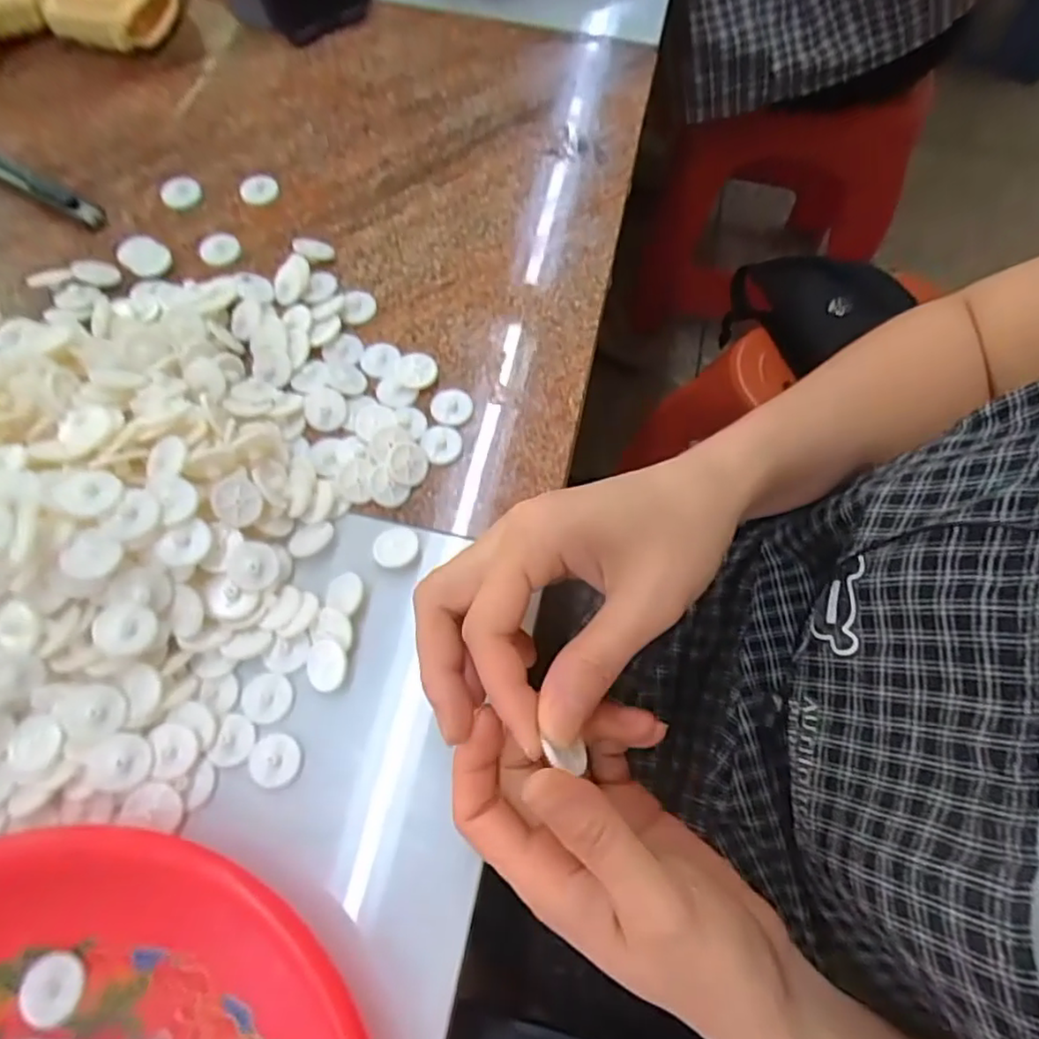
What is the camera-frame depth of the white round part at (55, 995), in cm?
22.7
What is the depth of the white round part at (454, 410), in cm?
33.2
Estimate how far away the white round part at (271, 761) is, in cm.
26.5
